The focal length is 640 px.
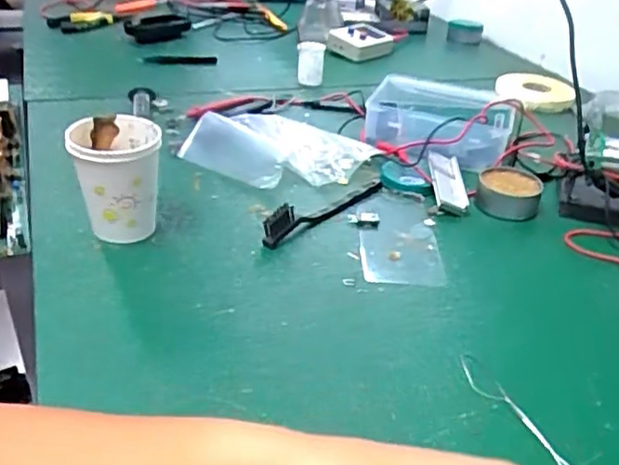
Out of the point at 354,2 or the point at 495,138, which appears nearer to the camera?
the point at 495,138

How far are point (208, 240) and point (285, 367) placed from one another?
0.561 ft

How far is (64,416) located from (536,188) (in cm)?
50.1

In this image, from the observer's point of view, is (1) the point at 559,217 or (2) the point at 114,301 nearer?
(2) the point at 114,301

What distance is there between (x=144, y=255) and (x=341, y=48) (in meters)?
0.611

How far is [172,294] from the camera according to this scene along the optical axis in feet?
1.637

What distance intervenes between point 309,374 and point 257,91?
528mm

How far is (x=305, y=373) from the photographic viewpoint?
1.447 feet

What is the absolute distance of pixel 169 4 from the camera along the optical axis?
117.7cm

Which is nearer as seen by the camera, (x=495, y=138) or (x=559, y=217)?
(x=559, y=217)

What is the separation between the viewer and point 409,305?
19.76 inches

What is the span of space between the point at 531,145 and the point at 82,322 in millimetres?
550

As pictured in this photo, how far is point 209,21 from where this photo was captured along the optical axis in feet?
3.702

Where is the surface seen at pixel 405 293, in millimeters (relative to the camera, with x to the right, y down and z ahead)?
(79, 50, 520)

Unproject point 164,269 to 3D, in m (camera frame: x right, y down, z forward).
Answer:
(-0.118, 0.030, 0.527)

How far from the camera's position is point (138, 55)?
0.963 meters

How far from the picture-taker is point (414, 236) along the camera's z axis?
1.944ft

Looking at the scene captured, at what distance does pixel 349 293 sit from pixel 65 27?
76.7cm

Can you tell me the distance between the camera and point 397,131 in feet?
2.442

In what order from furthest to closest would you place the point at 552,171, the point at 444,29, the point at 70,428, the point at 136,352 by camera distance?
the point at 444,29, the point at 552,171, the point at 136,352, the point at 70,428

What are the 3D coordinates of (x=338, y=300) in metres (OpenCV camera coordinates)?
(0.023, 0.054, 0.502)

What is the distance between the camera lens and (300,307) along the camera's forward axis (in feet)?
1.616

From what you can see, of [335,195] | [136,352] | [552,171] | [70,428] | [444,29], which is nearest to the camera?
[70,428]
